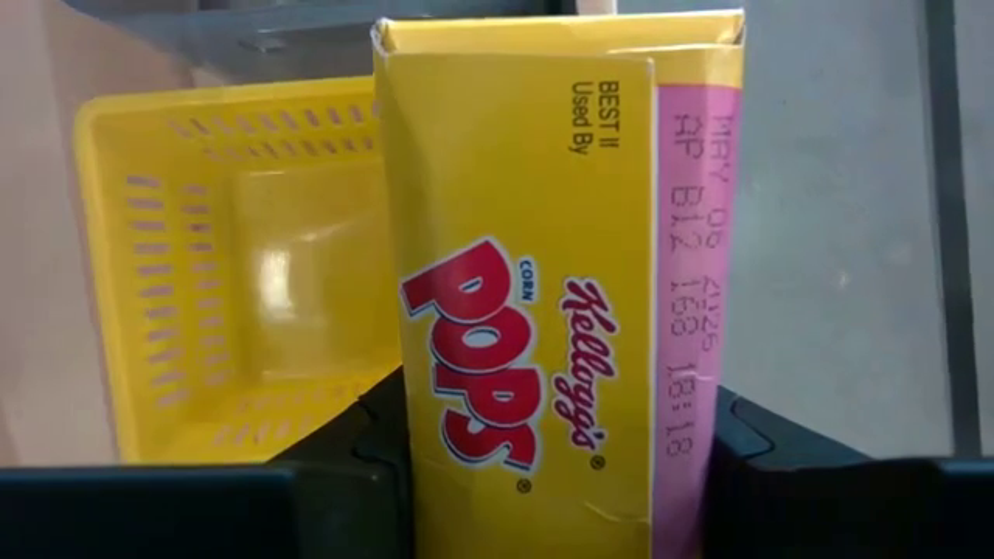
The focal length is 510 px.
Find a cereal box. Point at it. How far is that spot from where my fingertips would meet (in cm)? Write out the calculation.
Where the fingertips would meet: at (542, 361), depth ≈ 10.9 cm
Cereal box: at (561, 117), depth ≈ 5.2 cm
Ahead = object depth - fingertip depth = 5.2 - 10.9 = -5.7 cm
Right of the fingertips ≈ -0.4 cm
Down from the fingertips ≈ -3.5 cm
Distance = sqrt(ahead^2 + right^2 + down^2) = sqrt((-5.7)^2 + (-0.4)^2 + (-3.5)^2) = 6.7 cm
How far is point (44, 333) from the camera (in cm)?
19.4
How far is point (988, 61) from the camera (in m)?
1.175
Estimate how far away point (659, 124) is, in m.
0.052
